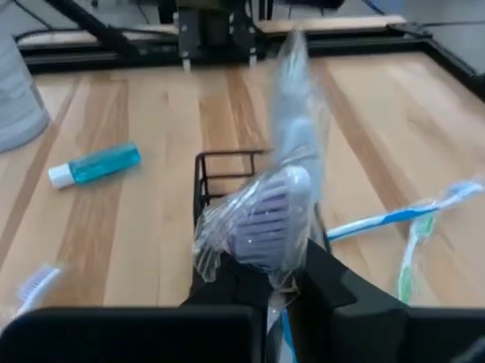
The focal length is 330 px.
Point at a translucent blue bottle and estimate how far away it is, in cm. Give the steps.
Position in the image: (88, 167)
Edge pixels: (51, 181), (137, 151)
Apparent span = √((137 - 51)² + (181 - 151)²) = 91 px
Actual span ≈ 9.0 cm
Depth = focal length × actual span / apparent span = 330 × 9.0 / 91 = 32.6 cm
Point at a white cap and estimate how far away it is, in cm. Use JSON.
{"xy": [62, 178], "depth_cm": 33.2}
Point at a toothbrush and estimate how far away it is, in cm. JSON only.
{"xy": [468, 188], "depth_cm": 30.7}
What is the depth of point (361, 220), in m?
0.299
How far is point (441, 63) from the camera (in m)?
0.541
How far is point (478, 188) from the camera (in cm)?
30.8
